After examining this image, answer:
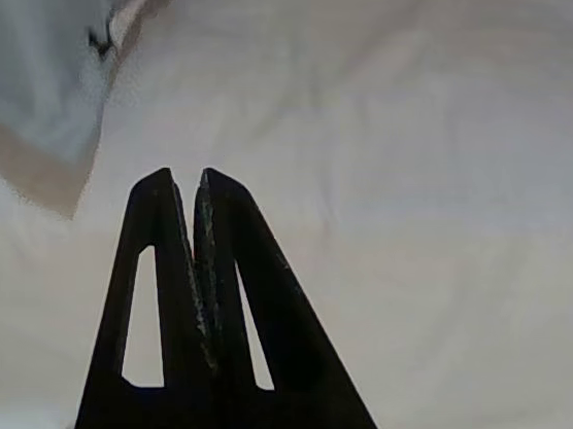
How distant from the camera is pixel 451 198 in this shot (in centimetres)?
40.0

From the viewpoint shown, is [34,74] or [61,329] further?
[61,329]

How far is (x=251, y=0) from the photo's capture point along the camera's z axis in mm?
497

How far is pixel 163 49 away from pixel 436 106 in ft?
0.571

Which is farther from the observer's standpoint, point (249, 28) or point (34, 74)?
point (249, 28)

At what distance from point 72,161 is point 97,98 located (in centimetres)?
3.4

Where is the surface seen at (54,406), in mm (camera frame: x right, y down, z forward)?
(-164, 138, 451)

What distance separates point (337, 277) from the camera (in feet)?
1.303

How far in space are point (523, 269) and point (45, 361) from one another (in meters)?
0.297

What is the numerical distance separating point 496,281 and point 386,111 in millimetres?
115

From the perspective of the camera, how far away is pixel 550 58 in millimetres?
472

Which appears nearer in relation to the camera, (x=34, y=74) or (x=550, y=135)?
(x=34, y=74)

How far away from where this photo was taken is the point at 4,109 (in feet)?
0.998

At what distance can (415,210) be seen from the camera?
0.393m

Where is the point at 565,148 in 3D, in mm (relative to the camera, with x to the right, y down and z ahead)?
(155, -38, 423)

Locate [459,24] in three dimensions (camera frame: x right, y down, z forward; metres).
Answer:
(0.114, -0.131, 0.492)

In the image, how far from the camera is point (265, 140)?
39.3 centimetres

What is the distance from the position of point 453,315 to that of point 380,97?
137 mm

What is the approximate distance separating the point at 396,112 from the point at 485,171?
0.197 feet

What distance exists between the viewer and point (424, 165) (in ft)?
1.325

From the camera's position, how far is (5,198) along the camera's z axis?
0.358 m
